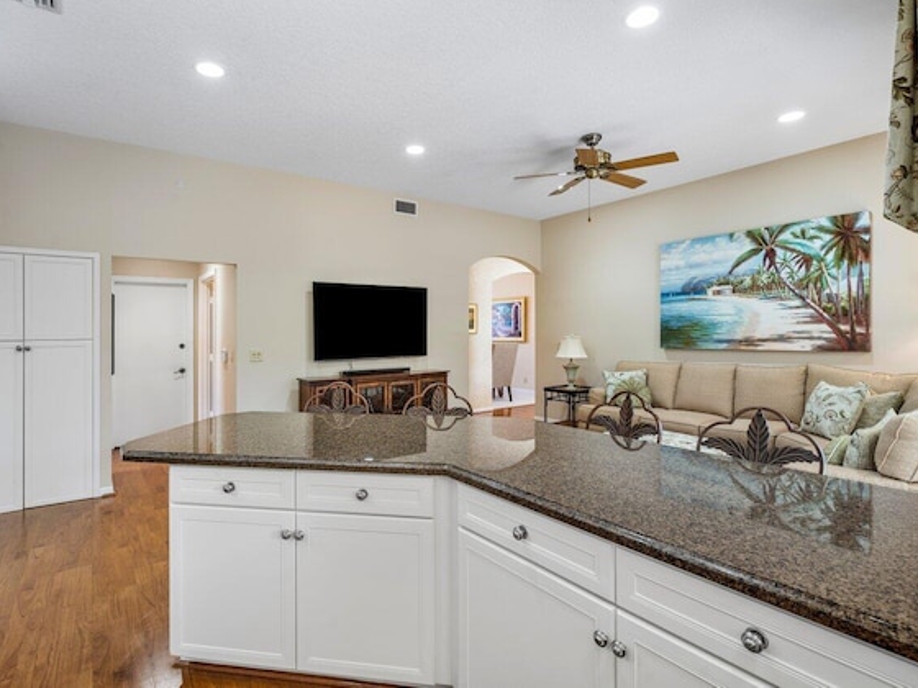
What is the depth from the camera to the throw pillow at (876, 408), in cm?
349.8
